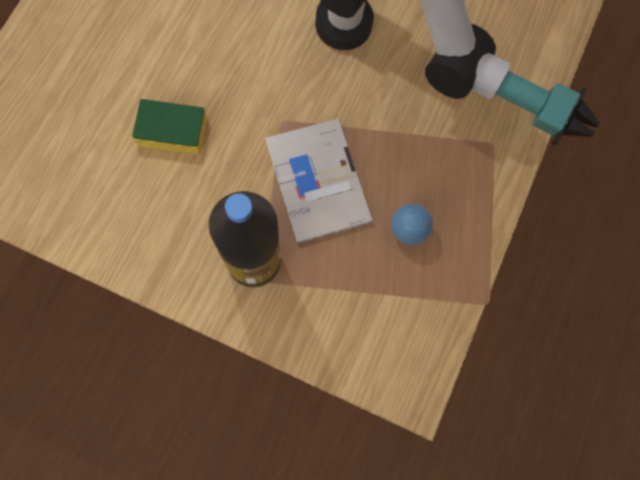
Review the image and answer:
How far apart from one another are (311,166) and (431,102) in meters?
0.25

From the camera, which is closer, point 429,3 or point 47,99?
point 429,3

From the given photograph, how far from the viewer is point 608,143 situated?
5.879 feet

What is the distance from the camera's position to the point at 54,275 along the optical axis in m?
1.63

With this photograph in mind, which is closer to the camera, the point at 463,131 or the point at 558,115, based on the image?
the point at 558,115

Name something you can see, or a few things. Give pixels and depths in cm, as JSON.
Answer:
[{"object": "ball", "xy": [412, 224], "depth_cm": 97.2}, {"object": "bottle", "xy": [247, 237], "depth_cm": 75.0}]

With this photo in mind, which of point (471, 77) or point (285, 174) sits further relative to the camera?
point (285, 174)

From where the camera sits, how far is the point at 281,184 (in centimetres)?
103.1

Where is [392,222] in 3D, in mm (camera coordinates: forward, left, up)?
(998, -117, 28)

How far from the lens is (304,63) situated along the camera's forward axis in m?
1.10

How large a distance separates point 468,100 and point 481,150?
9.6 centimetres

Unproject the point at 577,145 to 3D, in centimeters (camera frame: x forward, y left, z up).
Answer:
(178.6, -74.3, 27.3)

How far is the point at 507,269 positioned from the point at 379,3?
0.85 meters

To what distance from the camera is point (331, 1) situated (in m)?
1.00

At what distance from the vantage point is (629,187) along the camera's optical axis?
69.39 inches

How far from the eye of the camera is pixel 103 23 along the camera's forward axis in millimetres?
1101

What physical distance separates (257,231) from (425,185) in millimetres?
407

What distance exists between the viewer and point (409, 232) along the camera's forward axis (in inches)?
38.41
